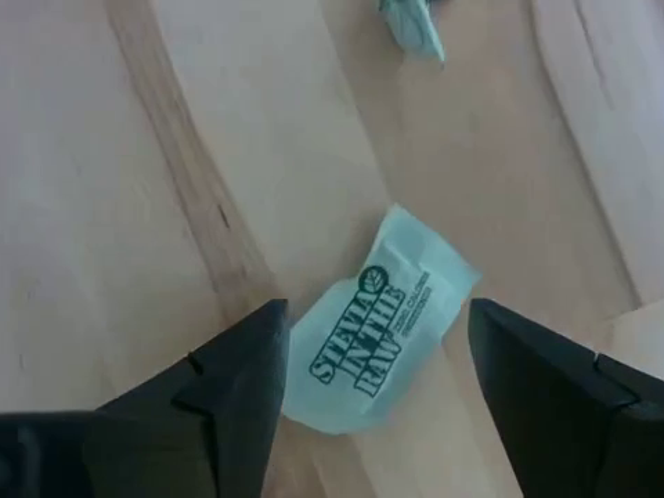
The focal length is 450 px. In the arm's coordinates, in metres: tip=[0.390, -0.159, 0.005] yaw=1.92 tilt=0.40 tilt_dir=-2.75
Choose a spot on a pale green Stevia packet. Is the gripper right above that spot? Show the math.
Pale green Stevia packet: at (367, 336)
Going straight down, the gripper lands at: (388, 318)
Gap right in the image ≈ -0.006 m
Gap up in the image ≈ -0.004 m
Image right, in the arm's axes = (cos(yaw), sin(yaw)) = (cos(1.92), sin(1.92)) = (-0.342, 0.940)
Image up, in the arm's axes = (-sin(yaw), cos(yaw)) = (-0.940, -0.342)
Move = gap right · image right + gap up · image up = -0.006 · (-0.342, 0.940) + (-0.004) · (-0.940, -0.342) = (0.006, -0.004) m
Goal = tip + move = (0.390, -0.159) + (0.006, -0.004) = (0.396, -0.163) m
Length of the move = √(0.006² + (-0.004)²) = 0.007 m
Lined up (within 0.02 m)? 0.007 < 0.02, so yes
